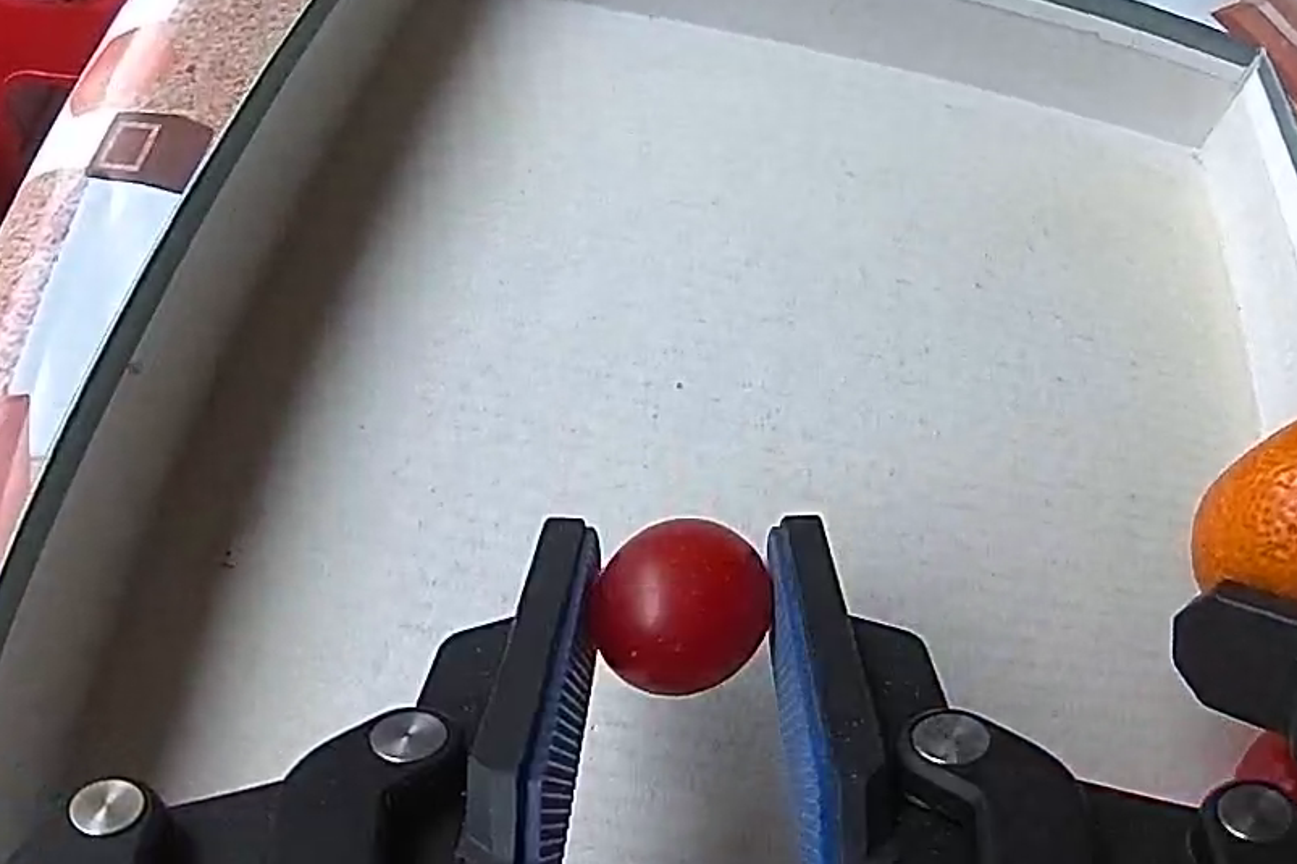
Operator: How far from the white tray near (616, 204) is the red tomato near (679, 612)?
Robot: 104mm
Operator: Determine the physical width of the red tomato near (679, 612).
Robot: 21mm
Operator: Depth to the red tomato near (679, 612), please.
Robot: 104mm
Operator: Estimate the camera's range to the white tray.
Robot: 194mm
